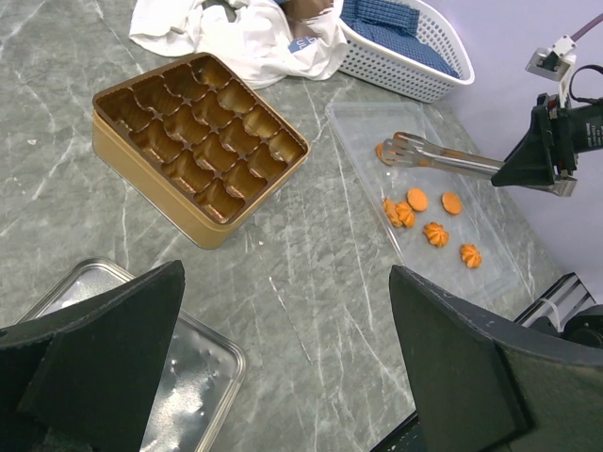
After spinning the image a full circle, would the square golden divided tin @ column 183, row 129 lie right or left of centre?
Left
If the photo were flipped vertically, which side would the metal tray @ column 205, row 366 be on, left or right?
Left
